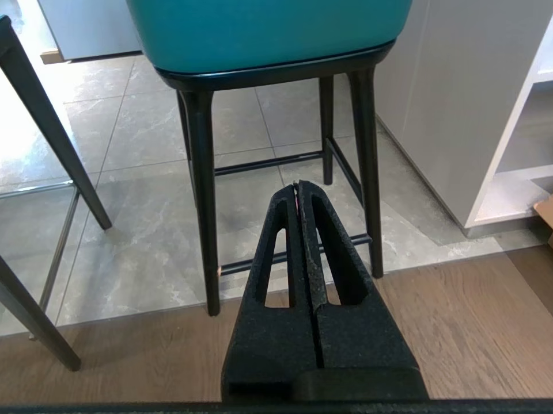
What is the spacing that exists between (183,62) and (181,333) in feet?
1.893

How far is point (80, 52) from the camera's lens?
2.006 m

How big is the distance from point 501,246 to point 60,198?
4.209 ft

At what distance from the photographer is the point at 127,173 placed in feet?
4.089

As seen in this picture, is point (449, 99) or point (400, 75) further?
point (400, 75)

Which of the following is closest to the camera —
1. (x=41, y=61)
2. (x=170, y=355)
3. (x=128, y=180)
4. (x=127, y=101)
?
(x=170, y=355)

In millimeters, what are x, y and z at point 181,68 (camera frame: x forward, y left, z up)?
(478, 125, 180)

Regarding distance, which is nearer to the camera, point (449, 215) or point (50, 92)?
point (449, 215)

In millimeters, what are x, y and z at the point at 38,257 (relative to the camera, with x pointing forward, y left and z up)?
(985, 645, -138)

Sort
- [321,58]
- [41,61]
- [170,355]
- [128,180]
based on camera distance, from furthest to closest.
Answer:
[41,61] → [128,180] → [170,355] → [321,58]

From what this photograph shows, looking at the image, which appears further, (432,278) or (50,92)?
(50,92)

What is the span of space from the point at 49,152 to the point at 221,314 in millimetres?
1003

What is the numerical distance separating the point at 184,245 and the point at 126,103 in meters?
0.941

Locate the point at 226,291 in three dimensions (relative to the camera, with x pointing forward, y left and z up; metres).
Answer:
(0.882, 0.122, -0.202)

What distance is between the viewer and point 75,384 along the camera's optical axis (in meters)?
0.733

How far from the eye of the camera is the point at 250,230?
1.024 m

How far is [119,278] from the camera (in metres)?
0.924

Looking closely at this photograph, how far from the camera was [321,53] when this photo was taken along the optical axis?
49.1 cm

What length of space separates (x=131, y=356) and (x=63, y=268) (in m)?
0.348

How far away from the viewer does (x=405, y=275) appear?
35.05 inches

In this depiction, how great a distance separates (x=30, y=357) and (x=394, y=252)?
86.5cm

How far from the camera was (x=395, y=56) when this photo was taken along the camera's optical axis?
1.064 m

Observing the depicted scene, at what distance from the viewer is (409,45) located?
38.28 inches
